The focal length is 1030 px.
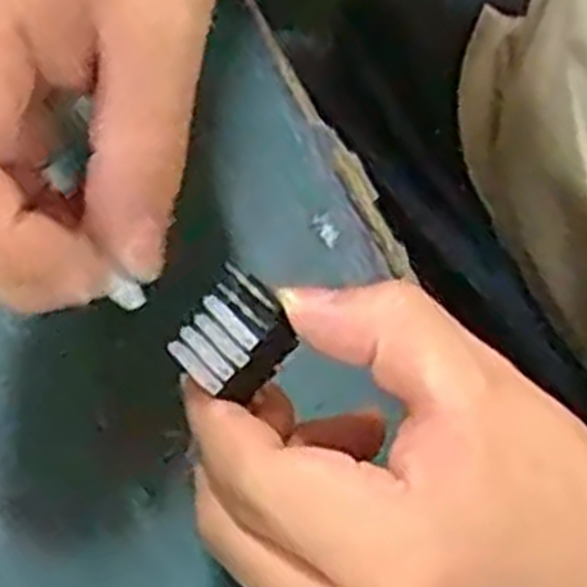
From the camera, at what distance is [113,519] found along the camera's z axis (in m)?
0.300

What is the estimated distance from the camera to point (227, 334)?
0.260 metres

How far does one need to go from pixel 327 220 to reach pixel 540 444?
0.129 metres

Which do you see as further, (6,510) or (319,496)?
(6,510)

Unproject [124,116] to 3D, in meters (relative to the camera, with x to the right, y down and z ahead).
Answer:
(-0.040, -0.041, 0.246)

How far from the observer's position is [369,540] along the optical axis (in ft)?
0.739

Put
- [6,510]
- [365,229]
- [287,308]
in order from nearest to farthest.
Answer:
1. [287,308]
2. [6,510]
3. [365,229]

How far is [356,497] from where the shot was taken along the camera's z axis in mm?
231

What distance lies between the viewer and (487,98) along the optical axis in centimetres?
50.4

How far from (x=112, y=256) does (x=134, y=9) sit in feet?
0.185

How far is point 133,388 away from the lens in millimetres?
317

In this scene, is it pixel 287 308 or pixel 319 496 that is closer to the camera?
pixel 319 496

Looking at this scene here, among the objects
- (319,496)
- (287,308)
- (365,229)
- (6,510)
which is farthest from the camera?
(365,229)

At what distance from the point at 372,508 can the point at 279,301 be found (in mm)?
59

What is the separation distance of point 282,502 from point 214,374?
4.0 centimetres

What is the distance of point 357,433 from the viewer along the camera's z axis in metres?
0.291

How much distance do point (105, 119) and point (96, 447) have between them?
109mm

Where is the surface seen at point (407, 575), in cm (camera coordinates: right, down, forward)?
(2.5, 6.1, 22.1)

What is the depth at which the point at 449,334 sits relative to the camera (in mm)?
252

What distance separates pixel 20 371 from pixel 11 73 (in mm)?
119

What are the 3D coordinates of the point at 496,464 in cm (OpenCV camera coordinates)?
(4.6, 3.9, 23.6)

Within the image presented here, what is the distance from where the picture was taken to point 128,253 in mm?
246
